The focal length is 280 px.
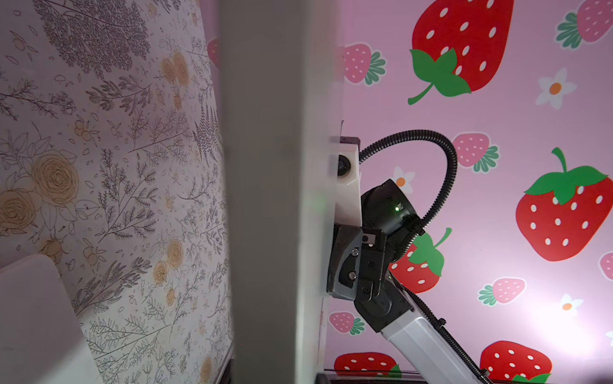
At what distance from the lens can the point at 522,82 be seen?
0.560m

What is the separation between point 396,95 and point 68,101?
0.530 metres

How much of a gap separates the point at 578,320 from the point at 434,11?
696mm

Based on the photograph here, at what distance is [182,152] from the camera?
403 millimetres

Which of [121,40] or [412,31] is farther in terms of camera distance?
[412,31]

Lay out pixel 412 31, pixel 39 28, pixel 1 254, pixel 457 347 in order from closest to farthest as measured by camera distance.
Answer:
1. pixel 1 254
2. pixel 39 28
3. pixel 457 347
4. pixel 412 31

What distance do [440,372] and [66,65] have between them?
0.509 meters

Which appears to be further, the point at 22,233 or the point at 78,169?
the point at 78,169

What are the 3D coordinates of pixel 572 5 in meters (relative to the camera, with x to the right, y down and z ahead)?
(0.450, -0.293, 0.530)

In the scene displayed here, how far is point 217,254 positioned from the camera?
489 mm

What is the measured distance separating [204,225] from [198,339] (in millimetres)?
164

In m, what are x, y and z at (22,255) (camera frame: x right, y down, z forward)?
(-0.200, 0.042, 0.187)

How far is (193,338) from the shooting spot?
386mm

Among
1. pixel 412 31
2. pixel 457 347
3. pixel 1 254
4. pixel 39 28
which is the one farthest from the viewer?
pixel 412 31

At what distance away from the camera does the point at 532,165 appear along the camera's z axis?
1.922 ft

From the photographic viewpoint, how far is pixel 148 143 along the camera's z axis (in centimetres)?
33.3

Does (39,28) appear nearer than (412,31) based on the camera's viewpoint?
Yes

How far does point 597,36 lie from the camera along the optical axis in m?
0.537

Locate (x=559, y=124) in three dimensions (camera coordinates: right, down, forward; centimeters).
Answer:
(47.4, -11.6, 56.7)

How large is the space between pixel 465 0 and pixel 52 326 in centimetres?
71.8

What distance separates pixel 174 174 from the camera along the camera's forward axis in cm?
38.0

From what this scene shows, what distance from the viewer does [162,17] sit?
38.7cm

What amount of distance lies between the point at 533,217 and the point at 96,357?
760 mm
